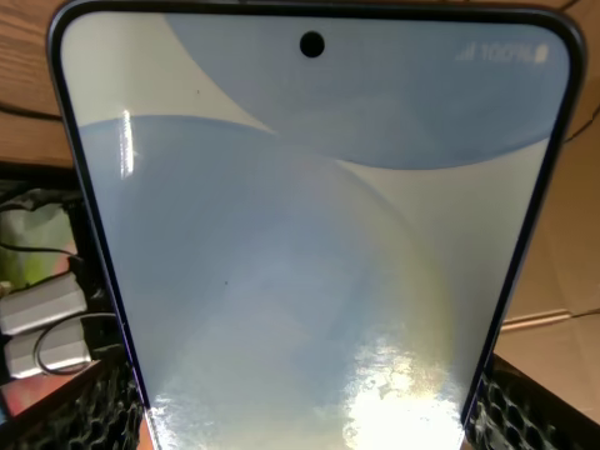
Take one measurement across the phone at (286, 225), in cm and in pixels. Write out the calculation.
True size ≈ 7.3 cm
Edge pixels: (92, 224), (531, 228)
Size in the image = √((531 − 92)² + (228 − 224)²) = 439 px
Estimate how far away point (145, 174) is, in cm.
6.4
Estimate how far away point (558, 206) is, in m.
0.83
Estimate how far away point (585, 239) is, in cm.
81.5
